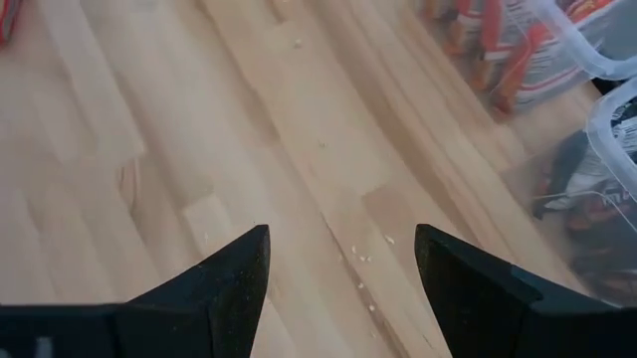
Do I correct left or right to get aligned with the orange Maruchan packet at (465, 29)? Right, as far as I can tell.
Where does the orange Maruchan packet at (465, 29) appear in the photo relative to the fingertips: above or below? The orange Maruchan packet at (465, 29) appears above the fingertips in the photo.
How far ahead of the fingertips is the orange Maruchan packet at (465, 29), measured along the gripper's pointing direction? The orange Maruchan packet at (465, 29): 12.1in.
